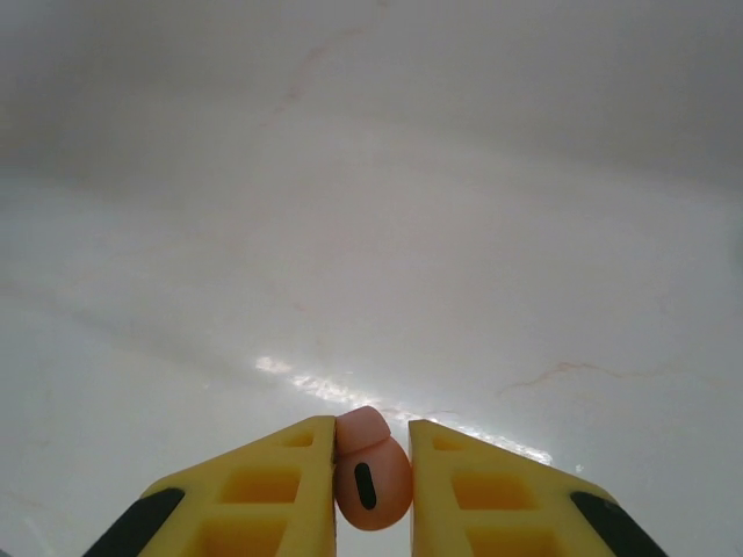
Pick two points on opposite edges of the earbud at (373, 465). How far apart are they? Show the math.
Physical size: about 2.1 cm
Endpoints: (373, 409), (373, 529)
Size in the image = 529 - 409 = 120 px
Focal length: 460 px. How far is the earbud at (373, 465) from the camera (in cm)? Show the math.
Distance from the camera = focal length * physical size / size in the image = 460 * 2.1 / 120 = 8.1 cm
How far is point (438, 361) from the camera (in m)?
0.20
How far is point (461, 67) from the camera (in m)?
0.18
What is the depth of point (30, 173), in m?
0.26
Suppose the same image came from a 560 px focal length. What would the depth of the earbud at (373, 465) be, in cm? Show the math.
Distance from the camera = focal length * physical size / size in the image = 560 * 2.1 / 120 = 9.8 cm
